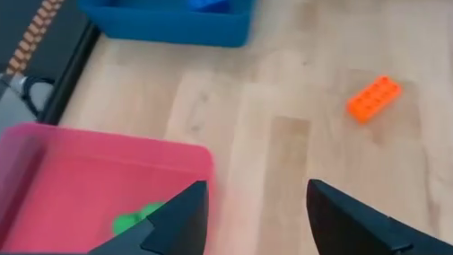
**How distant is the orange block at [378, 94] from the blue block at [211, 1], in centimetres? Number only.**
28.0

**Would you mind estimating how wide the orange block at [378, 94] is, in centimetres? Number only.**
3.3

**Tell me how far into the scene the blue block at [211, 1] sits, measured from the camera. Measure in centimetres. Number only.**
44.4

**please estimate depth for the pink tray at [65, 177]
Measure in centimetres. Number only.**
38.1

